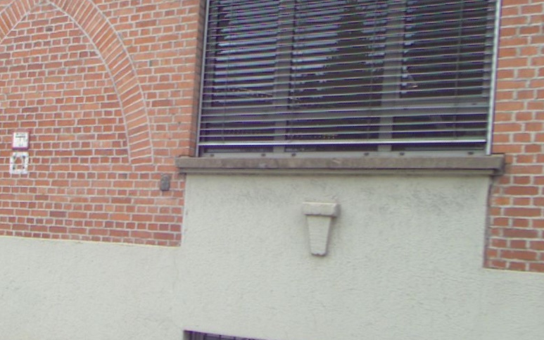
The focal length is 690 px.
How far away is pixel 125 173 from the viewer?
685cm

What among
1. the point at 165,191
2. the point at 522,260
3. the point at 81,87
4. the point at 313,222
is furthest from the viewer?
the point at 81,87

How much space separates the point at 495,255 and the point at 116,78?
3880mm

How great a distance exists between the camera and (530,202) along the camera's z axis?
5.55m

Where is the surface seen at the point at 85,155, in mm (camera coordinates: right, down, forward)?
(-1940, -163, 7059)

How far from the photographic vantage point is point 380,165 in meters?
5.85

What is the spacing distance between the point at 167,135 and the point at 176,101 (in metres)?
0.33

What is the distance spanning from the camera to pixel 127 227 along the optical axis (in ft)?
22.2

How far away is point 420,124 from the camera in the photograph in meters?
6.01

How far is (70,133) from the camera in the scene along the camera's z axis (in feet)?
23.5

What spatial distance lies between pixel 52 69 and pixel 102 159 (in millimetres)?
1190

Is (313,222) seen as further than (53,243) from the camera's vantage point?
No

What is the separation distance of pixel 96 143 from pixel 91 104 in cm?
40

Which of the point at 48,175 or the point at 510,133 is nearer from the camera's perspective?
the point at 510,133

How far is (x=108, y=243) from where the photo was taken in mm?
6787

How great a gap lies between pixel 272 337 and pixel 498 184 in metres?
2.14

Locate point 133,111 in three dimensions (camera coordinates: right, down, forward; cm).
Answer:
(-139, -57, 690)

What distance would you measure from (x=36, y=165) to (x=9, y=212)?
60cm

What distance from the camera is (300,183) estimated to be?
6.17m

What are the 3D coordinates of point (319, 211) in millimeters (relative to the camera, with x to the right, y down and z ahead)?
(376, 342, 5979)

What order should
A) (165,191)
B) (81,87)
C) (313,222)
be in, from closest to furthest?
1. (313,222)
2. (165,191)
3. (81,87)

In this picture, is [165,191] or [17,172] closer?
[165,191]

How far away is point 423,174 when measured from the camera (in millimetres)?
5773
